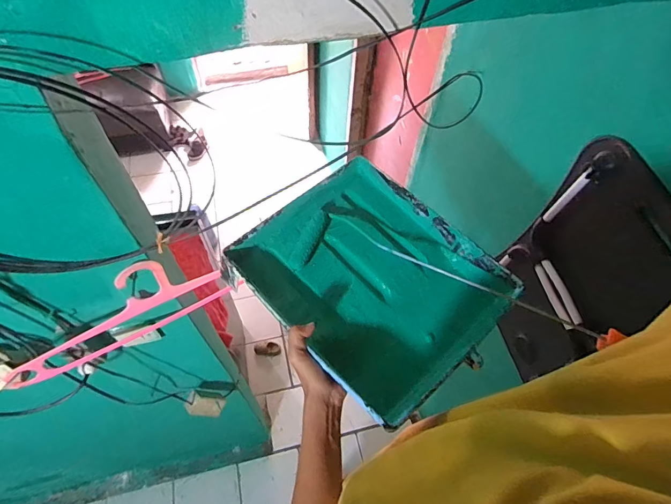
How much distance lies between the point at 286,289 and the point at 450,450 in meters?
0.329

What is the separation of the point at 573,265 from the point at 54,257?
2.990ft

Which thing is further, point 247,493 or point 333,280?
point 247,493

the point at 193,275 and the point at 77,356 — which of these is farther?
the point at 193,275

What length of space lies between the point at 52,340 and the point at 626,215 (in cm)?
103.9

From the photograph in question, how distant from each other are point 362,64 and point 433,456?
1.983 metres

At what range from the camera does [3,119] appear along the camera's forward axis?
40.0 centimetres

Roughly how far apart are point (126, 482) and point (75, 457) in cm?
27.1

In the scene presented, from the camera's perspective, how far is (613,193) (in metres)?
0.690

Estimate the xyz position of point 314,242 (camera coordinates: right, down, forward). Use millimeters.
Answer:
(-32, -15, 630)

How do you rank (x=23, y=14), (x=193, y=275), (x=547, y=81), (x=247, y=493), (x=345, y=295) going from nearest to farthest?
(x=23, y=14) → (x=345, y=295) → (x=547, y=81) → (x=193, y=275) → (x=247, y=493)

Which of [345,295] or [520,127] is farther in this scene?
[520,127]

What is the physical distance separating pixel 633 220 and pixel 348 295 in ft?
1.649

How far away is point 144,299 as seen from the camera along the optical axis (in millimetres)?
715

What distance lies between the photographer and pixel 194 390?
3.710 ft

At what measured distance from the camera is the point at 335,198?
0.670 metres

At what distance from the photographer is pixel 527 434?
11.28 inches

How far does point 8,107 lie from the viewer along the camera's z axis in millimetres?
390

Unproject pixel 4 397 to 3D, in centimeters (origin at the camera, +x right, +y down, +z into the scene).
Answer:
(-60.9, 26.7, 73.6)

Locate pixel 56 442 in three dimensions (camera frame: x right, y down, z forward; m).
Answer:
(-1.336, 0.908, 1.912)

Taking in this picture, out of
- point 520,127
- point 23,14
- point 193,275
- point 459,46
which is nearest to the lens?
point 23,14

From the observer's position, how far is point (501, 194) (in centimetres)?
110.5

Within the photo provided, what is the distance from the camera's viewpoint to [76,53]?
370 mm
